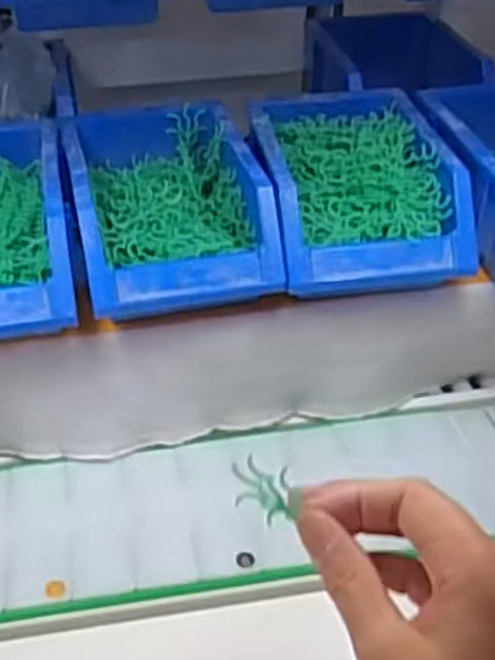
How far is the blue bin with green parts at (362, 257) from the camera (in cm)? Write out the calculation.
Opposite edges: (275, 190), (471, 190)
Physical size ≈ 13.9 cm
Apparent size = 471 - 275 = 196 px
Focal length ≈ 830 px
Depth = focal length * physical size / apparent size = 830 * 13.9 / 196 = 58.9 cm
